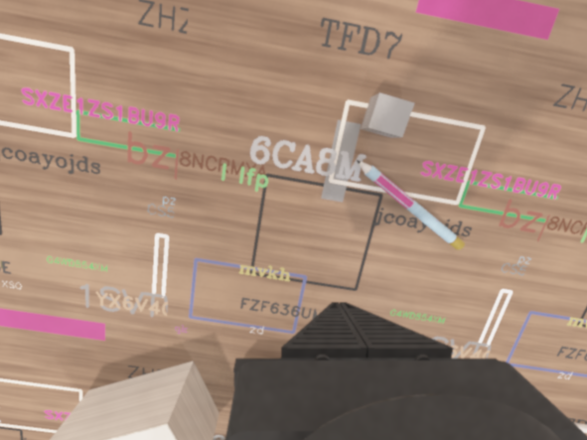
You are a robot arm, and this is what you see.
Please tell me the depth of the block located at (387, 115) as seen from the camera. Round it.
16 cm
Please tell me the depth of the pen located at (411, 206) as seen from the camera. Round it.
19 cm
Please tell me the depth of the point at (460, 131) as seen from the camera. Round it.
18 cm
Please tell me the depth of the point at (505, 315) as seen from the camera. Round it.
22 cm
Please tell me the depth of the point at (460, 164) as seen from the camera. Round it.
19 cm
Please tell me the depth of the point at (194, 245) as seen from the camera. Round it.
20 cm
